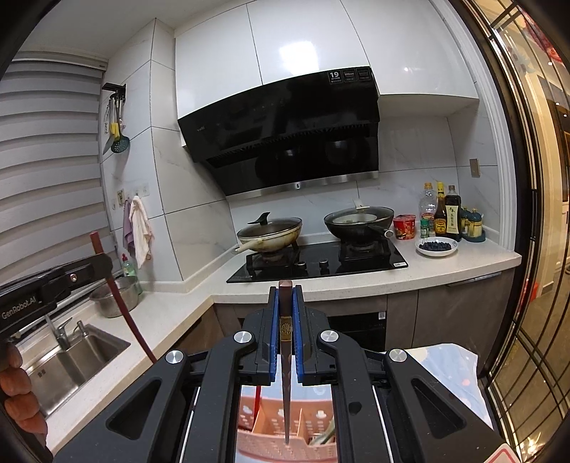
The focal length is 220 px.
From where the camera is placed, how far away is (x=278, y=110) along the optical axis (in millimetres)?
804

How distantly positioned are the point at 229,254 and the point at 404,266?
37.43 inches

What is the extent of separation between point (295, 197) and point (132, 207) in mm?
880

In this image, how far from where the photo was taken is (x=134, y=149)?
778 mm

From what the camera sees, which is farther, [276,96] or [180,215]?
[180,215]

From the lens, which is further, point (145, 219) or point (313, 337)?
point (145, 219)

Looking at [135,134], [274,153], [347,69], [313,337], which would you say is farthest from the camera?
[274,153]

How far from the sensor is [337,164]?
3.525ft

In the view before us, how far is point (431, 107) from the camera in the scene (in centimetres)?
77.2

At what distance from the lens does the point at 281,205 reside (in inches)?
51.26

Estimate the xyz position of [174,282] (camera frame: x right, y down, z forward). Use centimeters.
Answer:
(-50.7, 19.5, 90.1)

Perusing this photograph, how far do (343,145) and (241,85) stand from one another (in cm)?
55.9

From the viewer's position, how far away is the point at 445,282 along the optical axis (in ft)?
2.040

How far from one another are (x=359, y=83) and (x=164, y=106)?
87.8 centimetres

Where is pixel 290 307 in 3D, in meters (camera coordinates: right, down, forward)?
(0.002, 0.035, 0.110)

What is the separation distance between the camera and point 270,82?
2.475 ft

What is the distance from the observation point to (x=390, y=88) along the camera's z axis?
0.655 metres
